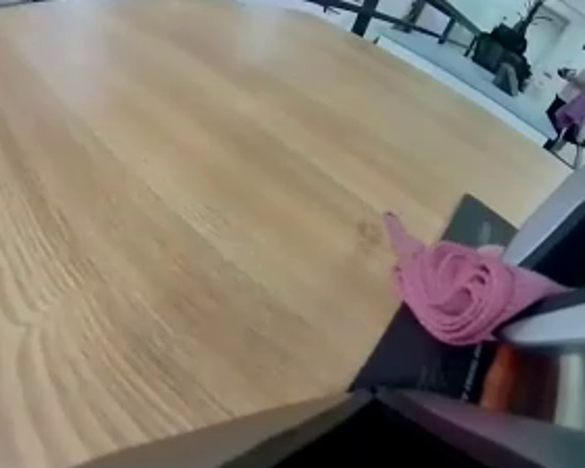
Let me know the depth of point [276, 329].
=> Around 12.4 cm
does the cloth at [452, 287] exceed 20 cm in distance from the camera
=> No
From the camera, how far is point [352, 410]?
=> Around 9.4 cm
